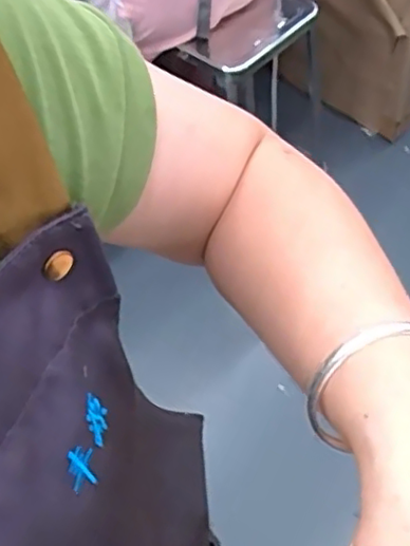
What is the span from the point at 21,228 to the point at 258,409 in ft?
4.12

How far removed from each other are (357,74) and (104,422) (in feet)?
5.50

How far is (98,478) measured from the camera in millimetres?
259

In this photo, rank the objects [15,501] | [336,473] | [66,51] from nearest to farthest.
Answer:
1. [15,501]
2. [66,51]
3. [336,473]

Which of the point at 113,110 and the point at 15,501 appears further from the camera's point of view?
the point at 113,110

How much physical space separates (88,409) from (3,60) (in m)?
0.13

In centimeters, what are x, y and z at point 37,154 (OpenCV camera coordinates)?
(-5.8, -4.1, 23.1)

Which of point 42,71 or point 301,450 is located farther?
point 301,450

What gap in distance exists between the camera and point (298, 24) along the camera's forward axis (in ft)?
4.34

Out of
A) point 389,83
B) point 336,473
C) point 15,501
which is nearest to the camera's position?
point 15,501

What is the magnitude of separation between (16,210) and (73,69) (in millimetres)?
58

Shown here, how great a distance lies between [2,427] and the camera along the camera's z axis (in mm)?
219

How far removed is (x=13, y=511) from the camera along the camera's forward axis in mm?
220

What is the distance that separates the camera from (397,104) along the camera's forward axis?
1771 millimetres

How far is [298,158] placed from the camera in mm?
326

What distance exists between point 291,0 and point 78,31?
1.20 m

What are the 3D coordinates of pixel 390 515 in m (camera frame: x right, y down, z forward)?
(0.054, 0.071, 0.198)

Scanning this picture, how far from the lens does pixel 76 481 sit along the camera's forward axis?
24.8 centimetres

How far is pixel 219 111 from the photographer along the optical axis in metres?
0.33

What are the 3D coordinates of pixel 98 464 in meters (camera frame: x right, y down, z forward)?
(-0.041, 0.073, 0.261)

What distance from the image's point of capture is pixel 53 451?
240mm

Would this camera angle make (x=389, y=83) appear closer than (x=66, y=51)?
No

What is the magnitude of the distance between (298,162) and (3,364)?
173mm
